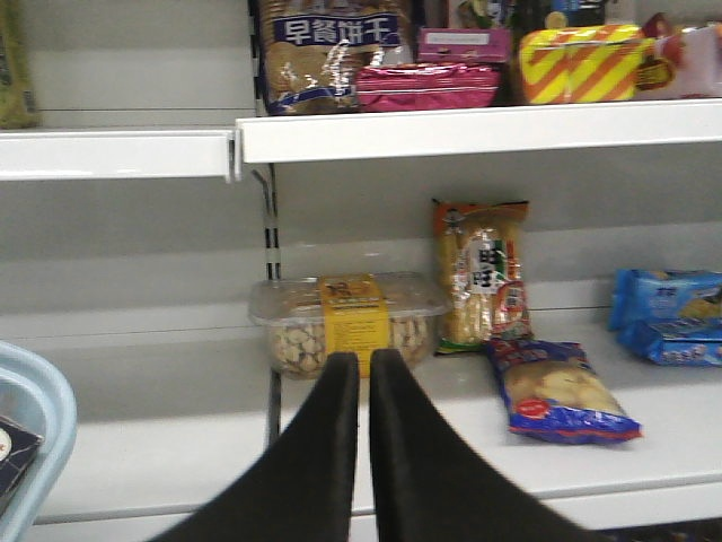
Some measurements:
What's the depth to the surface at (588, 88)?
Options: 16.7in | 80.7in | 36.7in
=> 16.7in
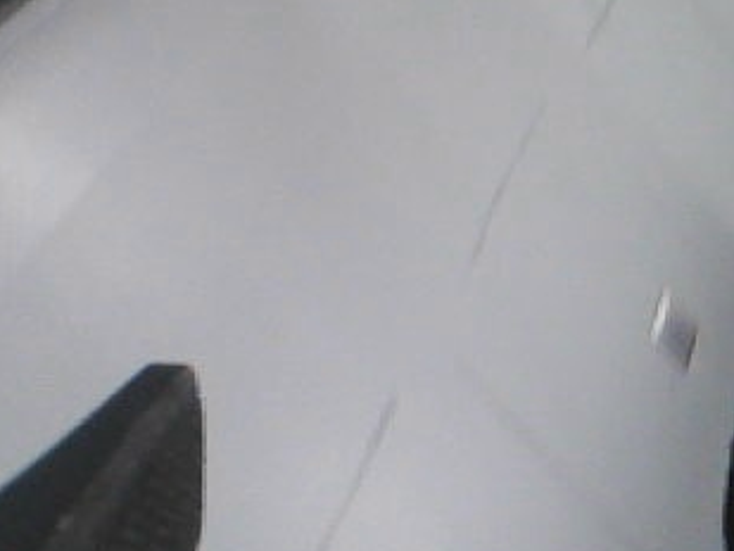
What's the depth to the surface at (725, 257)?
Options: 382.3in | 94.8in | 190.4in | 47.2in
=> 94.8in
